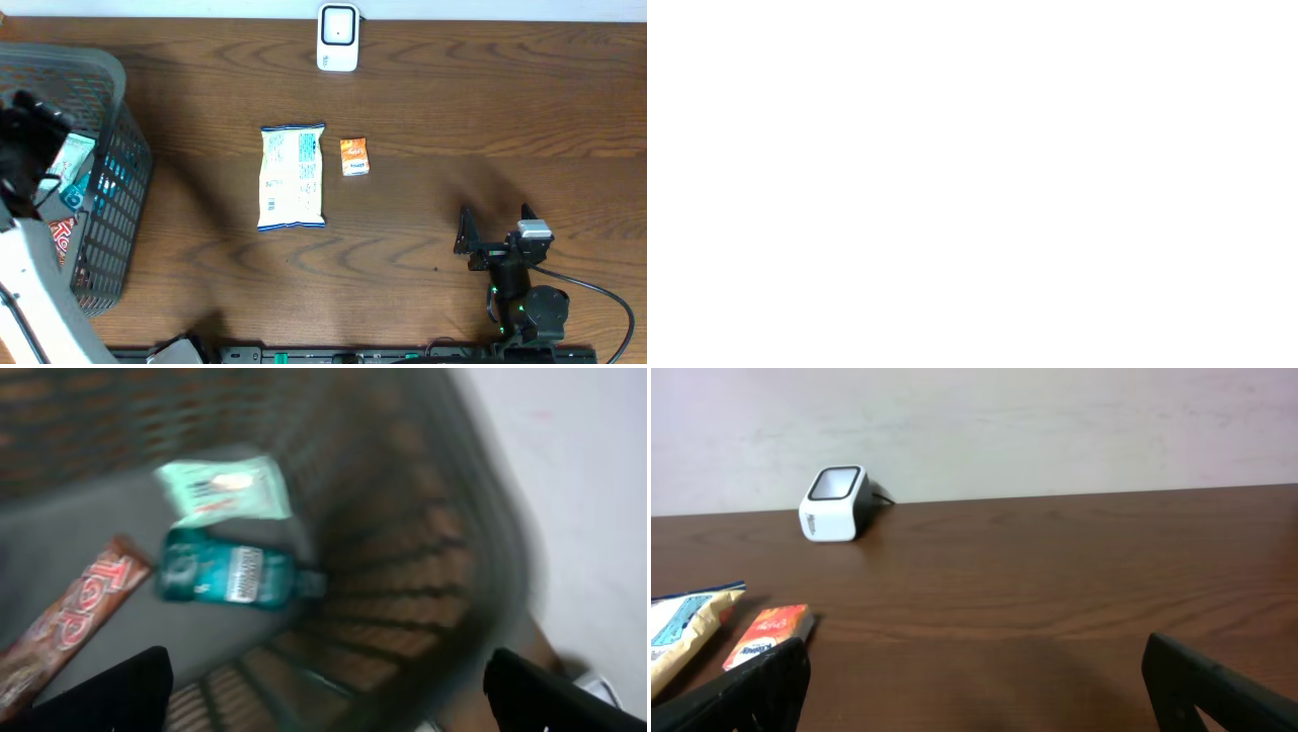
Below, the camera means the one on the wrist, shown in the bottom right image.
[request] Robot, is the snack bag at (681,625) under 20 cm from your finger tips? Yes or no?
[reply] no
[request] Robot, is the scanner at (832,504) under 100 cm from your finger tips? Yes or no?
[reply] yes
